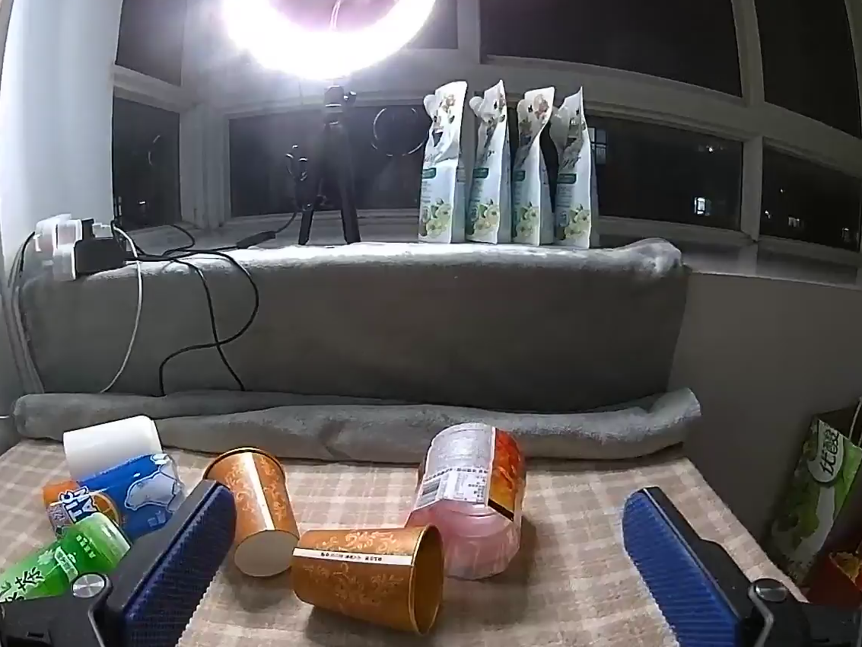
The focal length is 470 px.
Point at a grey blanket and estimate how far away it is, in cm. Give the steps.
Position in the image: (323, 428)
Edges: (357, 401), (357, 460)
Size in pixels = 460 - 401 = 59 px
Physical size ≈ 5.9 cm
Distance from the camera = focal length * physical size / size in pixels = 470 * 5.9 / 59 = 47.0 cm
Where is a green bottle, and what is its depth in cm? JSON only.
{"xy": [90, 545], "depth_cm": 23.4}
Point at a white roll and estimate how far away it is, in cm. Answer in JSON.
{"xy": [90, 449], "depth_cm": 33.6}
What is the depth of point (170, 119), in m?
0.97
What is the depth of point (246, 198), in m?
1.20
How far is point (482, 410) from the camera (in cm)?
46.1
